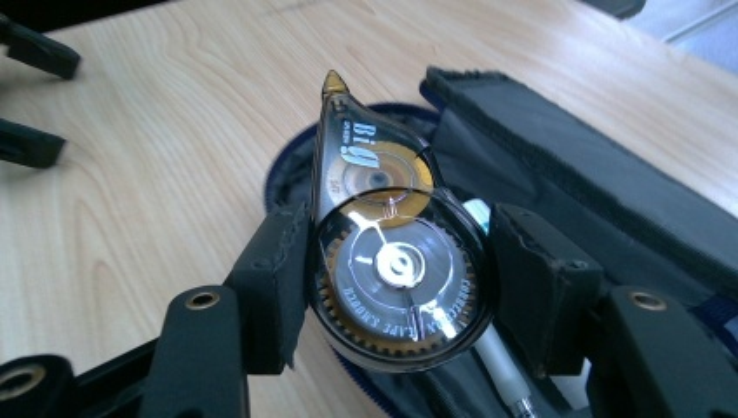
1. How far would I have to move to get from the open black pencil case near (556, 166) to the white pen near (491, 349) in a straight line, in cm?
Looks like 9 centimeters.
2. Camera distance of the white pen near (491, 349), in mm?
159 millimeters or so.
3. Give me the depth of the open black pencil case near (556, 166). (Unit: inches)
Roughly 7 inches from the viewpoint.
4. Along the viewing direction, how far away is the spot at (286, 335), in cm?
The spot at (286, 335) sits about 8 centimeters away.
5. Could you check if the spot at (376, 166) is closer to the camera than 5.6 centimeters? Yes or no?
No.
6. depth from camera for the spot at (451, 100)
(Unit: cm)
I'd say 22 centimeters.
